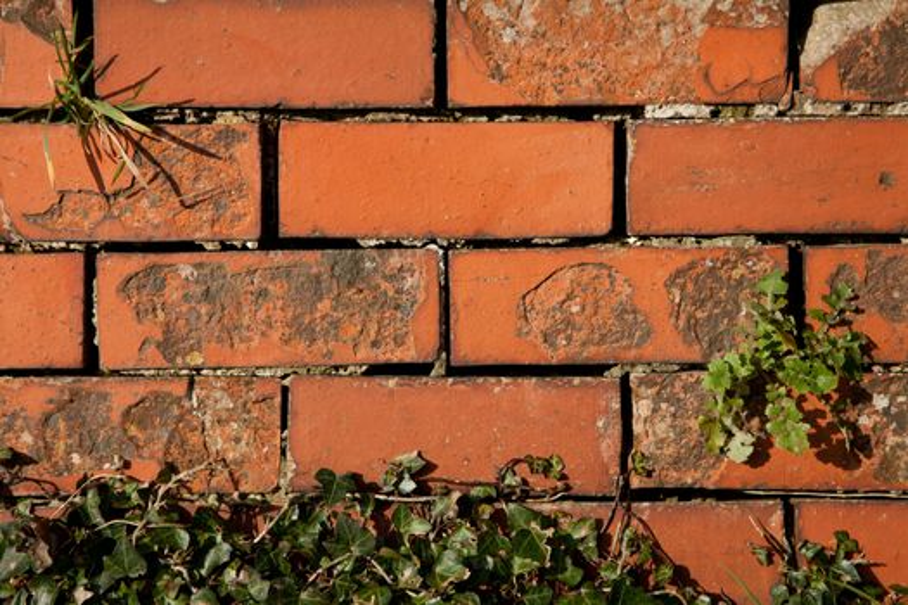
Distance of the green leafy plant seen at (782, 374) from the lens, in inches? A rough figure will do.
approx. 34 in
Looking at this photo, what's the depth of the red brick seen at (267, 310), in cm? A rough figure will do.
approx. 89 cm
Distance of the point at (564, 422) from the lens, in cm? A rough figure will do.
approx. 90 cm
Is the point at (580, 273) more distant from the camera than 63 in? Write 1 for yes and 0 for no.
0
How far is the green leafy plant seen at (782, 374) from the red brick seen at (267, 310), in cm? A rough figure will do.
approx. 33 cm
